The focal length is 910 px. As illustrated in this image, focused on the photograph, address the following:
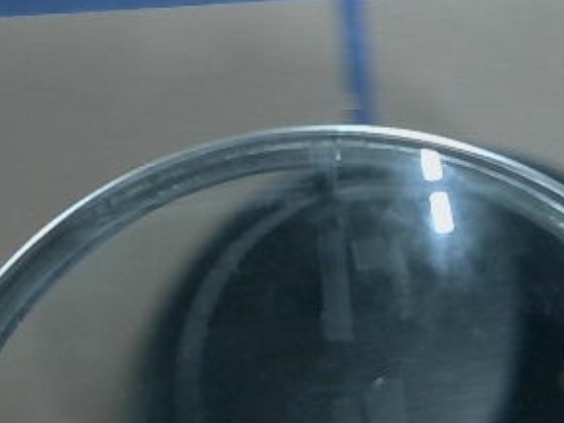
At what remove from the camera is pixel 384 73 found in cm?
34.0

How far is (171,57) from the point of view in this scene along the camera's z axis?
1.101 feet

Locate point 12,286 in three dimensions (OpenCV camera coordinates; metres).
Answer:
(-0.065, 0.018, 0.223)

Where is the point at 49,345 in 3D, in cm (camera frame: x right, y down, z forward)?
(-7.0, 4.0, 27.9)

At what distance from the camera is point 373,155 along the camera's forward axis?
24.1cm

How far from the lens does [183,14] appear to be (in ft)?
1.100

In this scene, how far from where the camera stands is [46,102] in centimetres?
33.4

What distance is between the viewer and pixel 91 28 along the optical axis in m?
0.333

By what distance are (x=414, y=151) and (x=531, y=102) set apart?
0.124 m

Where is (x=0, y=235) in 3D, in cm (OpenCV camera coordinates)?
(-10.2, 0.9, 33.4)

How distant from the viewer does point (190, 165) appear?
23.1 cm

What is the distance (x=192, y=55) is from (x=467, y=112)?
10.5 cm

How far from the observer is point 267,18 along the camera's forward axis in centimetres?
33.7

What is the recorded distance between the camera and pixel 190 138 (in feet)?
1.105
